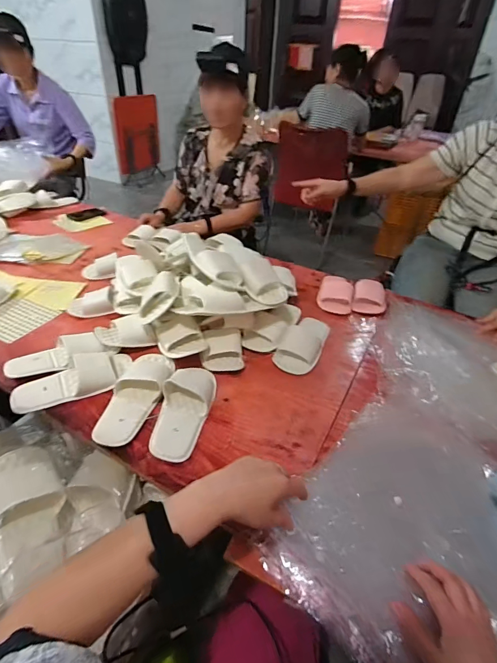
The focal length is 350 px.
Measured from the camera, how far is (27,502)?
1.767 ft

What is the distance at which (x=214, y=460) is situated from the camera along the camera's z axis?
63.0cm

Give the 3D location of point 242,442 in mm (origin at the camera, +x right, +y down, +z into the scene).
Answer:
(-11, 210, 666)

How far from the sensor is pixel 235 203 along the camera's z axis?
1.593 metres

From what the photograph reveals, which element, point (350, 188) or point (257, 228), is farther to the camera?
point (257, 228)

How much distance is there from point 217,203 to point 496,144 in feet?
3.605

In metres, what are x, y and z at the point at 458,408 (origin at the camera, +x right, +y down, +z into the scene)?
(0.431, 0.157, 0.719)

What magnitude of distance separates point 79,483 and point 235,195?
133.8 centimetres

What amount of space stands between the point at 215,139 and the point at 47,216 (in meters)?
0.844

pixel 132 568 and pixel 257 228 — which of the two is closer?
pixel 132 568

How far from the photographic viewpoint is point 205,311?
777 mm

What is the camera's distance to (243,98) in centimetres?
140.9

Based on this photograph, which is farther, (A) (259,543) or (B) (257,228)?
(B) (257,228)

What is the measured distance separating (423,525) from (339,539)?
146mm

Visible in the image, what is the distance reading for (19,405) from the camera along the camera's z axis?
69.3 centimetres

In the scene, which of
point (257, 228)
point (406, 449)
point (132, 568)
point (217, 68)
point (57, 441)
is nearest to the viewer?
point (132, 568)

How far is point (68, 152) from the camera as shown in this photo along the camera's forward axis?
2057 millimetres

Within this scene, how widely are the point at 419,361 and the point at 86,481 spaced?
70.4 centimetres

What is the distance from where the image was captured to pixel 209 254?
87.7 centimetres

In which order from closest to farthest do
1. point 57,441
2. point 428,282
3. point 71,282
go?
point 57,441, point 71,282, point 428,282

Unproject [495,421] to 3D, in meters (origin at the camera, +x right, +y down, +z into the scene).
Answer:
(0.494, 0.181, 0.704)

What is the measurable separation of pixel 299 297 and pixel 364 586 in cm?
78.1

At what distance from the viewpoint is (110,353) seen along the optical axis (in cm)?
82.5
